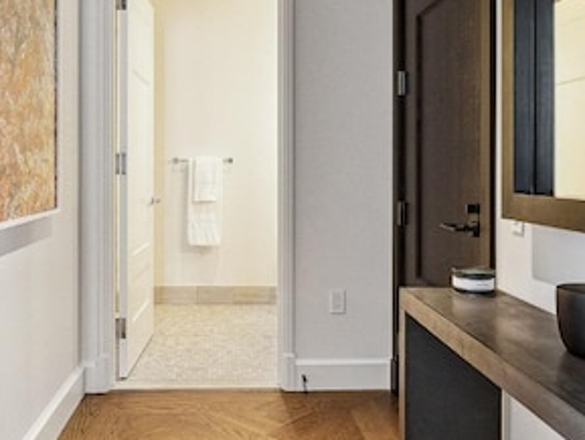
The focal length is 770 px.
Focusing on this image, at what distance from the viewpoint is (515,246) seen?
7.24ft

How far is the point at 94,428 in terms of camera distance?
10.1ft

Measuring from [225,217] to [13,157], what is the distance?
360 centimetres

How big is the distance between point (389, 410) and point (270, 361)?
93 cm

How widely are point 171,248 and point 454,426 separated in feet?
12.3

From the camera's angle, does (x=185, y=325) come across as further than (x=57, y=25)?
Yes

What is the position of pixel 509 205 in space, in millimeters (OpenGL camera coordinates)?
(563, 40, -2078)

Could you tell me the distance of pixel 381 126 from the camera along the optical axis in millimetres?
3588

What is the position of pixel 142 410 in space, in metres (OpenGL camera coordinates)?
(-0.64, -0.81, -3.32)

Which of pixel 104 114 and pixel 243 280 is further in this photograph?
pixel 243 280

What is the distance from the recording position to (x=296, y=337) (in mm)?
3649

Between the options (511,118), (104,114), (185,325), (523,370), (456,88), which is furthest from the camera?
(185,325)

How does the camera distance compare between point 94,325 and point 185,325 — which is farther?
point 185,325

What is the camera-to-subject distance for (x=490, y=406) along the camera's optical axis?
2.28m

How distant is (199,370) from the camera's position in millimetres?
3975

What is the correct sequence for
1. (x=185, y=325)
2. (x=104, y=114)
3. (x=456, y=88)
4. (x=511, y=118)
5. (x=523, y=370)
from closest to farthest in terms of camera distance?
1. (x=523, y=370)
2. (x=511, y=118)
3. (x=456, y=88)
4. (x=104, y=114)
5. (x=185, y=325)

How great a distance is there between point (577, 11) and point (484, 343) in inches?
29.9

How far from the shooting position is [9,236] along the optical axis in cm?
227

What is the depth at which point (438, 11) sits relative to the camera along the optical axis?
2.90 meters

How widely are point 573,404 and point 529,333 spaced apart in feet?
1.65

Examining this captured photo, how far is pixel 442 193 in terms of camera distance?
2933 mm

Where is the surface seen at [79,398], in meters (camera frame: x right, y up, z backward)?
(-0.95, -0.79, -3.43)

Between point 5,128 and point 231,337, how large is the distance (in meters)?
2.81
